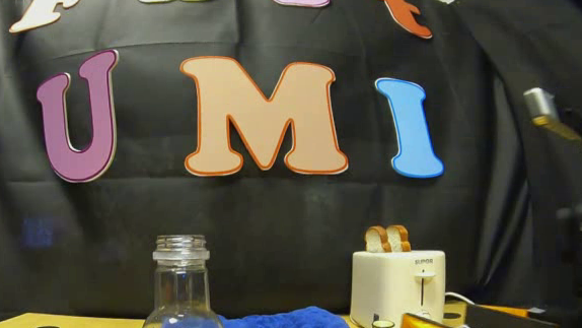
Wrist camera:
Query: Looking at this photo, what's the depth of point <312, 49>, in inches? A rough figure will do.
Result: approximately 33 inches
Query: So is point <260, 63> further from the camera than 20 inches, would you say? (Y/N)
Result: Y
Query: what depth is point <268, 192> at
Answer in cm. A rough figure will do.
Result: approximately 68 centimetres
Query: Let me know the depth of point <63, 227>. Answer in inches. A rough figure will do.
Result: approximately 22 inches
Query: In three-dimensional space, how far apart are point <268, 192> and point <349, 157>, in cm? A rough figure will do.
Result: approximately 21 centimetres
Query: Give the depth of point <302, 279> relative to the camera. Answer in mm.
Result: approximately 642 millimetres
